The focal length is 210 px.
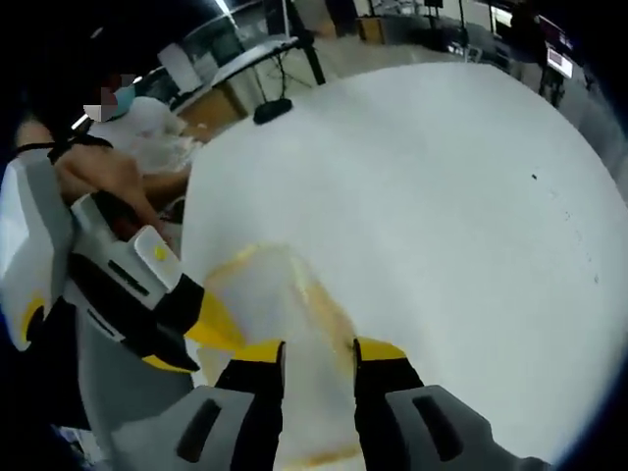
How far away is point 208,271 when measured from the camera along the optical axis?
10.54 inches

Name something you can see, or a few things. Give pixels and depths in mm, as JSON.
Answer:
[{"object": "blurred container", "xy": [285, 304], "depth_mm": 215}]

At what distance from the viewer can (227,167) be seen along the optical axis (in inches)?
14.54

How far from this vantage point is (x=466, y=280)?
0.169 m

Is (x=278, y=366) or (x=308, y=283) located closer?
(x=278, y=366)

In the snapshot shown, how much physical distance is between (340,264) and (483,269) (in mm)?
158

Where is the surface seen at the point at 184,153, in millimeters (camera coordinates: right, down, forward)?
(-516, -346, 641)

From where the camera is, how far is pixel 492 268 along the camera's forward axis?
16.3 centimetres

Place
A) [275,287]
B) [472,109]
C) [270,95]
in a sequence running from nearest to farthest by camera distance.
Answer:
[275,287] < [472,109] < [270,95]

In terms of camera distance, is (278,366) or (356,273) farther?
(356,273)

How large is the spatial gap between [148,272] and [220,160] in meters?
0.399

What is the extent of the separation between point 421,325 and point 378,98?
0.421m

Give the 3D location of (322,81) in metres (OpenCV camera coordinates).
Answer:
(0.020, -0.607, 0.618)

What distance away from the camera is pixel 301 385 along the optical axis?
172mm

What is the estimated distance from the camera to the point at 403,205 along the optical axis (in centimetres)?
22.6

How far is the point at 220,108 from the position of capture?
1.424 meters

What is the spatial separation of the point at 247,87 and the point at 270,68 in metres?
1.176

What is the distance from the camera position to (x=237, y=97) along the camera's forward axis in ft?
5.034
